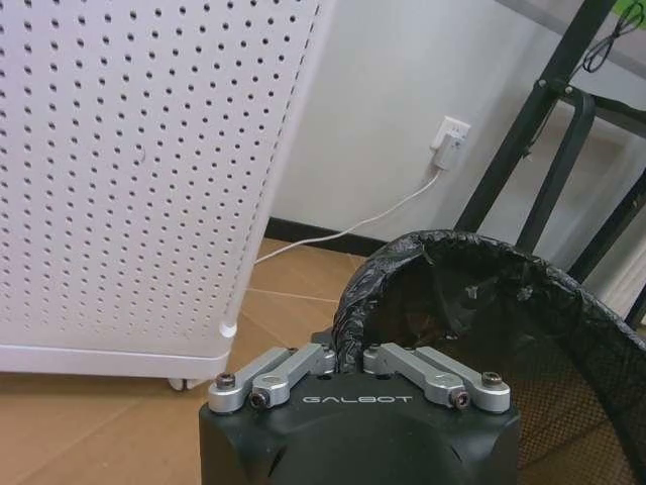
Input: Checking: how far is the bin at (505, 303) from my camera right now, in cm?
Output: 27.1 cm
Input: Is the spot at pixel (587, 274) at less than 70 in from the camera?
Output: Yes
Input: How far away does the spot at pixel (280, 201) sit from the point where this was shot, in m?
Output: 1.005 m
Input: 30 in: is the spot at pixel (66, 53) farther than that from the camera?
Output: No
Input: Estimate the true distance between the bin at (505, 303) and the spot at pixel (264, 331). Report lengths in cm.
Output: 54.6 cm
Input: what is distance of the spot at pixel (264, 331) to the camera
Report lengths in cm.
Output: 74.9 cm
